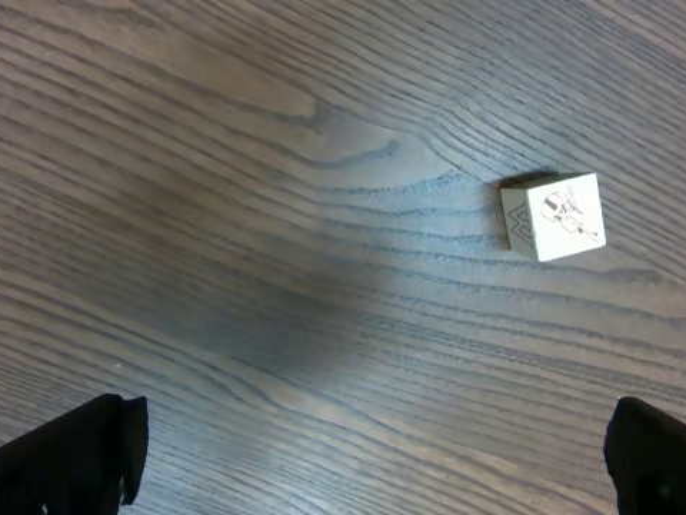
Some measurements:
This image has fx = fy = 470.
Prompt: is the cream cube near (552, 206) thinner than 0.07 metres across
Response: yes

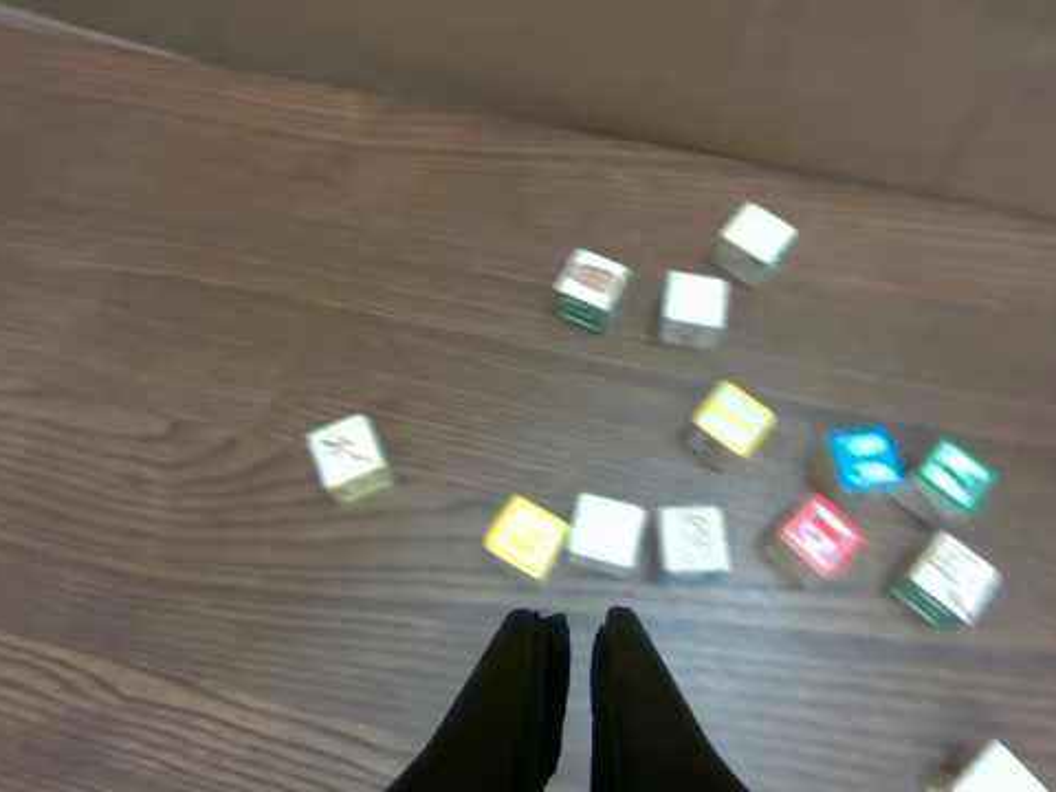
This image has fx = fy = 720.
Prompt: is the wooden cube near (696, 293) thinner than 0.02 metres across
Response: no

